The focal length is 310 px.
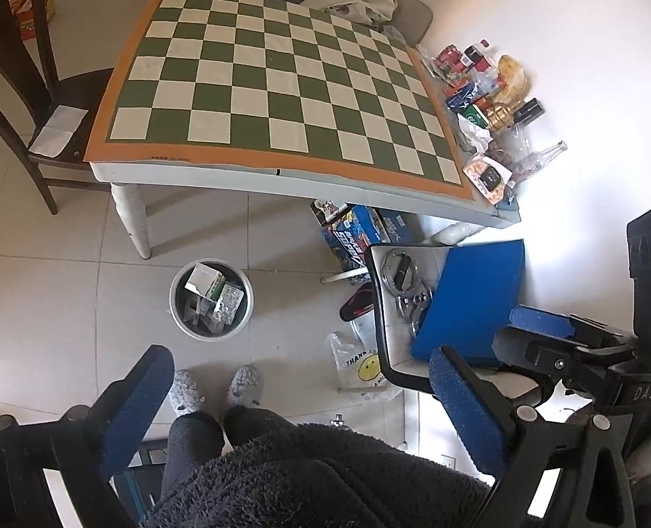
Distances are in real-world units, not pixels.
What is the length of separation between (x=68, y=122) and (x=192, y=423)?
3.273ft

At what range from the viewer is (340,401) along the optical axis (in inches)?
49.45

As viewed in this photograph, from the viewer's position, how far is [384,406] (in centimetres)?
134.5

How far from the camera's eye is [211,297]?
2.853 feet

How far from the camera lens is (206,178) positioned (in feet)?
1.667

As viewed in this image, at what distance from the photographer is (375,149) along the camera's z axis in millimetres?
653

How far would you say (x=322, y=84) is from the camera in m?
0.647

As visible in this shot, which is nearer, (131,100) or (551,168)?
(131,100)

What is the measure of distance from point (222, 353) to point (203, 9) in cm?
115.4

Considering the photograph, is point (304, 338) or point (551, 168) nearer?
point (551, 168)

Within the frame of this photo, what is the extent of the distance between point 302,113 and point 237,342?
0.871 metres

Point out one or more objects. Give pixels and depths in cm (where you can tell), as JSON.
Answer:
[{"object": "blue folder", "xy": [474, 297], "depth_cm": 88.8}, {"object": "dark wooden chair", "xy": [24, 80]}, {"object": "round white trash bin", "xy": [211, 300], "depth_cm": 87.8}]

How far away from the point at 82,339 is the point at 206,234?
25.95 inches

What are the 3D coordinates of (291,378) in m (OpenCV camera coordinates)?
(-0.131, 0.462, 1.191)

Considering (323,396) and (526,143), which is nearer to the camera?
(526,143)

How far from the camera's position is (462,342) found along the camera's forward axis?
810 mm

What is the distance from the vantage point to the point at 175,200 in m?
1.158

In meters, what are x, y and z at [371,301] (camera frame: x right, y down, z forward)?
(0.212, 0.173, 1.413)
